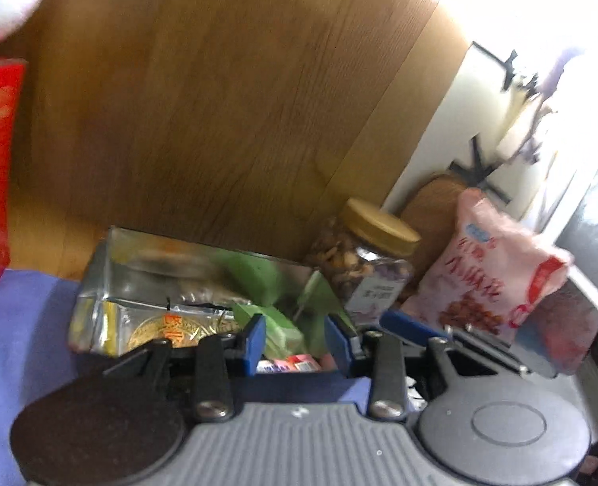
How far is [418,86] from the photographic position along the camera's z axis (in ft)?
0.885

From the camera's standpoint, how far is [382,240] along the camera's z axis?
278mm

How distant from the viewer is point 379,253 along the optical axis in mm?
282

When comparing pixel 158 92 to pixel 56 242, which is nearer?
pixel 158 92

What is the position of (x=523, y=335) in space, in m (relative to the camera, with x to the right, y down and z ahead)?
(0.521, 0.210, 0.516)

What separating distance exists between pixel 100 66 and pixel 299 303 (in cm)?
29.8

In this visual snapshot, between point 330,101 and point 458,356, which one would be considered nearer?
point 458,356

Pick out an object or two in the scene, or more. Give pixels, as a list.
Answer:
- blue cloth [18,336]

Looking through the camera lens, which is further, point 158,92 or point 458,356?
point 158,92

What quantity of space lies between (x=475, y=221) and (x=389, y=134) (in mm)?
179

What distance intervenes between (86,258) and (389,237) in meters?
0.310

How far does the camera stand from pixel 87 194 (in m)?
0.229

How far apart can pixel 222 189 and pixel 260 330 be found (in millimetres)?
191

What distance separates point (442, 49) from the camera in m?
0.246

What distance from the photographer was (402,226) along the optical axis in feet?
1.035

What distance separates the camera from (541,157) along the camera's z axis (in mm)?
312

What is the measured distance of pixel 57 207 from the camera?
0.220 meters

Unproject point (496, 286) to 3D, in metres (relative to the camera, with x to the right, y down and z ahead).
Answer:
(0.279, 0.059, 0.348)
